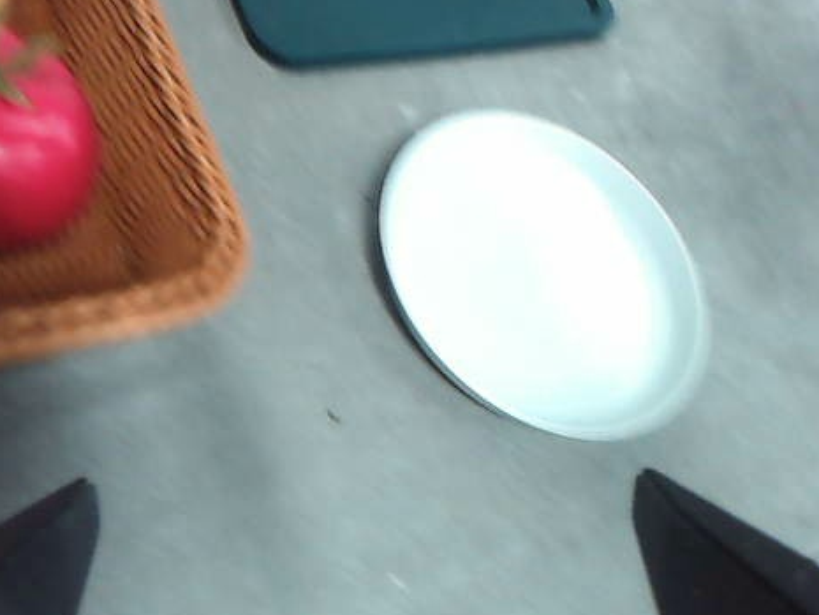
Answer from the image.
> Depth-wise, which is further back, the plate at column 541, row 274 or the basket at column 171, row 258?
the plate
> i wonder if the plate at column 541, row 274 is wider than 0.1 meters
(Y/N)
Y
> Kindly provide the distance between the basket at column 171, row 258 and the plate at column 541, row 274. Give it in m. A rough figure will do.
0.20 meters
